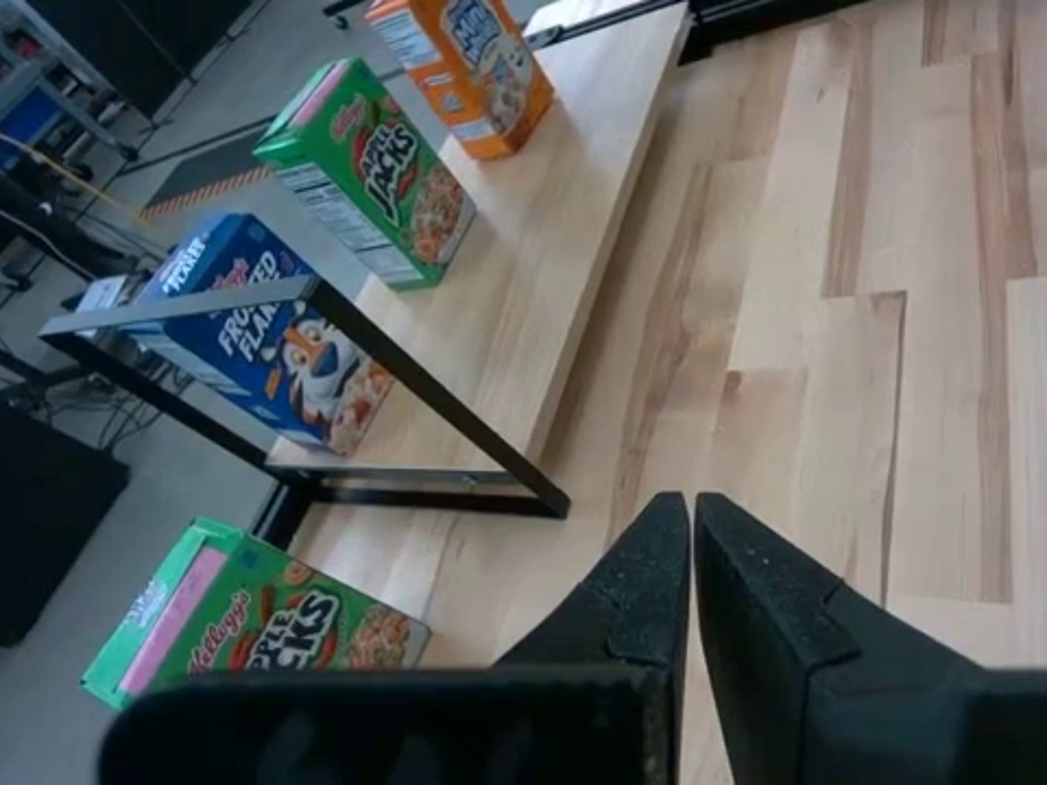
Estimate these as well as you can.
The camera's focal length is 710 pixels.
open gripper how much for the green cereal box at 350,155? approximately 8.0 cm
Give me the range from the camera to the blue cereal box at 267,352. approximately 35.0 cm
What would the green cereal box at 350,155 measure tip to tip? approximately 12.4 cm
